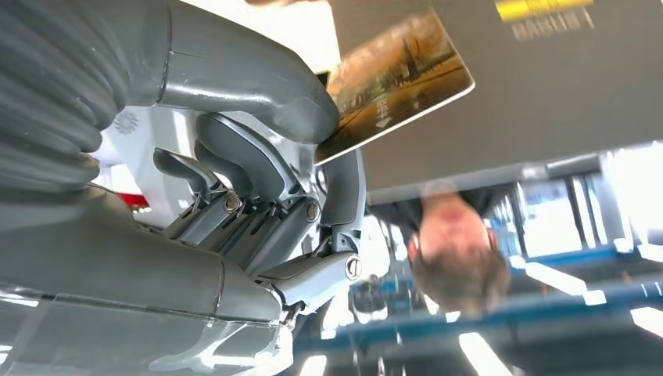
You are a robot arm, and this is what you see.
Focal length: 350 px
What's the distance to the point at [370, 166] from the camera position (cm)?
Somewhere near 29.2 centimeters.
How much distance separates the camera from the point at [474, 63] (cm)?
Estimated at 30.0 centimeters.
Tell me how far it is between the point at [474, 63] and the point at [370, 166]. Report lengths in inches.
roughly 5.0 inches
